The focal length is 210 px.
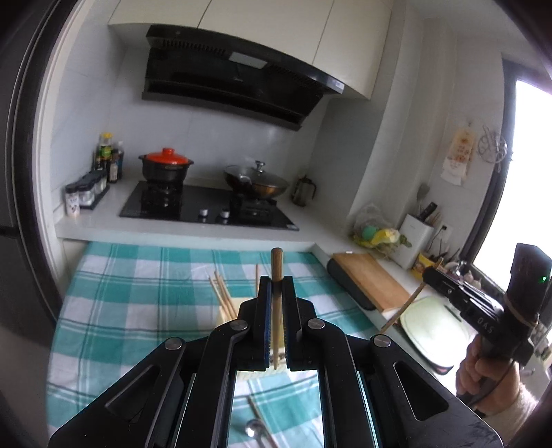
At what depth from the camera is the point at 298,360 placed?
0.063 m

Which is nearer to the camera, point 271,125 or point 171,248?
point 171,248

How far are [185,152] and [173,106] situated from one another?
0.269 metres

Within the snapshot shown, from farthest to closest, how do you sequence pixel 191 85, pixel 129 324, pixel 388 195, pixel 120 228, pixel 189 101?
pixel 388 195 > pixel 189 101 > pixel 191 85 > pixel 120 228 > pixel 129 324

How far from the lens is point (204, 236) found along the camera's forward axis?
2.263ft

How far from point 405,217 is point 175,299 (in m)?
1.064

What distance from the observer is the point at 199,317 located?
0.462 meters

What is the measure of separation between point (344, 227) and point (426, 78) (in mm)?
1001

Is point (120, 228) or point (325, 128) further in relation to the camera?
point (325, 128)

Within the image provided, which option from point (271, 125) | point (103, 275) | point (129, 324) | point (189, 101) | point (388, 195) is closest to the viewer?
point (129, 324)

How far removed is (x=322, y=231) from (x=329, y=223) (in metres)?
0.146

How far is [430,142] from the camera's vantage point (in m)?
0.790

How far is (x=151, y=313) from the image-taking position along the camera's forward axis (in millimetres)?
414

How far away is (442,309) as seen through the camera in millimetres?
621

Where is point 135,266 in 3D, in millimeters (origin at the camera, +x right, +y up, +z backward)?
(-407, -111, -522)

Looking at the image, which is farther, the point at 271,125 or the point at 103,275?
the point at 271,125

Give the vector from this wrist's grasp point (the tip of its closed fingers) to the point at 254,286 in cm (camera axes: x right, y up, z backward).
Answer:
(-6.1, -14.1, -49.5)

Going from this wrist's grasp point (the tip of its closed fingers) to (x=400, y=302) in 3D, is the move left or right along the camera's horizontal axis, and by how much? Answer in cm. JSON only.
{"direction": "right", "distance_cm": 43.0}

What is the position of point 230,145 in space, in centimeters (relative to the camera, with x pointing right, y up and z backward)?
(-24.5, 46.5, -111.9)

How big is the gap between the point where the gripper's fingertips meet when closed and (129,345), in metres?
0.411

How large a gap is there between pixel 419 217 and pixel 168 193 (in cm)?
116.0

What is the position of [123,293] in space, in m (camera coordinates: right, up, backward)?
(-0.383, -0.167, -0.424)

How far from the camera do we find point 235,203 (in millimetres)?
997

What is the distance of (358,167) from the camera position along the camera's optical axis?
975mm

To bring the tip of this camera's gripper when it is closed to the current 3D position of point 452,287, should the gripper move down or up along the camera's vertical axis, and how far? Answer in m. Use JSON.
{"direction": "down", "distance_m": 0.026}

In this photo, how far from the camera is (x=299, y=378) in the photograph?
14.92 inches

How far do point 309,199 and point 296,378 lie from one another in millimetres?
1071
